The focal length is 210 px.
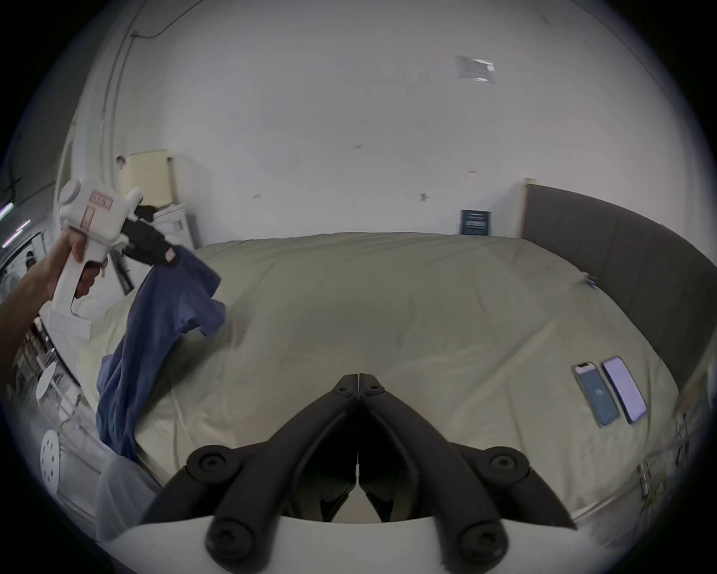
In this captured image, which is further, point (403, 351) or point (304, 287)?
point (304, 287)

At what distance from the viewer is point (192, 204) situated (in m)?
1.22

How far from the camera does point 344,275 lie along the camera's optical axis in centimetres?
62.7

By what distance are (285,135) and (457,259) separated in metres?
1.11

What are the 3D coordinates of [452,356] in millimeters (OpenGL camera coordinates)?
(164, -120, -334)

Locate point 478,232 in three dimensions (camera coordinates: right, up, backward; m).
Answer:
(0.686, 0.313, -1.065)

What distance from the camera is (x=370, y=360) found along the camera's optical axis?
0.35 meters

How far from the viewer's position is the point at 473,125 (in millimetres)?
788

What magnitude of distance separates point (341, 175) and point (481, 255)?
81.2 cm

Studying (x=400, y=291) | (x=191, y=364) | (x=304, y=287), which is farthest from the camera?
(x=304, y=287)

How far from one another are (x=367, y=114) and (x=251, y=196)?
0.84 metres

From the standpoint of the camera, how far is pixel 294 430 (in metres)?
0.06

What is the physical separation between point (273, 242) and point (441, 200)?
925 mm

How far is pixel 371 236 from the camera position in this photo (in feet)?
3.27

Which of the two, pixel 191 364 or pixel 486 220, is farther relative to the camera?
pixel 486 220

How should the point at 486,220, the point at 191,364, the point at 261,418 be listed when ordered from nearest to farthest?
the point at 261,418
the point at 191,364
the point at 486,220

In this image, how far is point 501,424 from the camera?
211 millimetres

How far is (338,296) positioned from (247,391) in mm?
308

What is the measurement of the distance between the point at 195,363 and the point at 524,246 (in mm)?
1207

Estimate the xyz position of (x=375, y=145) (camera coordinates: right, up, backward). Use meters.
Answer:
(0.089, 0.735, -0.939)

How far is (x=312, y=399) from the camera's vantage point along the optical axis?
0.28 metres

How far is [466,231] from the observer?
1076 mm
